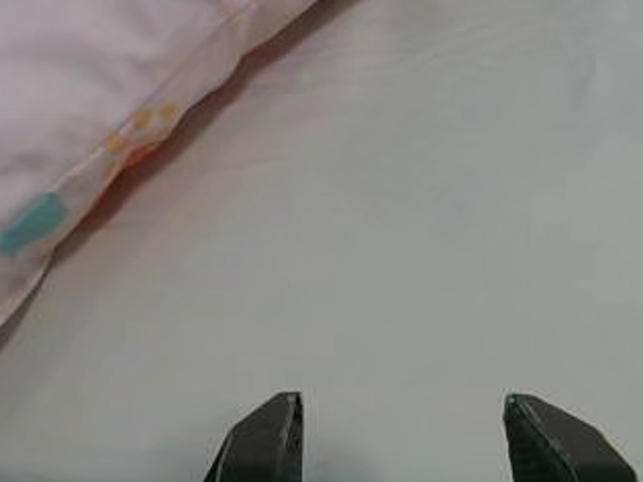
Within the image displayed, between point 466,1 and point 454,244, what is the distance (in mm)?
129

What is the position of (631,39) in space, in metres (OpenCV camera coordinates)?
(0.139, -0.090, 0.380)

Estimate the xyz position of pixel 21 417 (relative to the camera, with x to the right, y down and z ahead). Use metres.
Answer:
(-0.142, 0.083, 0.388)

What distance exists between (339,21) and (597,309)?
19.6cm

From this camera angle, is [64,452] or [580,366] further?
[64,452]

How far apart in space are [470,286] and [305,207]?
87 mm

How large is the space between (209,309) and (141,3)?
0.438 ft

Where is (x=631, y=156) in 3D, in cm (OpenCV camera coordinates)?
(13.1, -3.6, 35.4)

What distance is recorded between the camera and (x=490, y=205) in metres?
0.364

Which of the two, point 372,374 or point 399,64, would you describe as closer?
point 372,374

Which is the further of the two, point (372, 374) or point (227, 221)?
point (227, 221)

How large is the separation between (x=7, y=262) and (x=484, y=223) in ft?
0.689

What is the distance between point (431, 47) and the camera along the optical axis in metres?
0.407

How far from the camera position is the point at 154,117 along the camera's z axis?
37.5 cm

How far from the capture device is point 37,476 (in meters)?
0.382

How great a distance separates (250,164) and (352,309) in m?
0.092

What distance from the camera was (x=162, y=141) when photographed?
42.4 centimetres

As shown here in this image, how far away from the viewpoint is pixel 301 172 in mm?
396

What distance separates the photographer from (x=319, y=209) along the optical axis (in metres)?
0.386

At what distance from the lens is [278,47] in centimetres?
43.1

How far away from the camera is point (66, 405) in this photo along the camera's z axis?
383mm
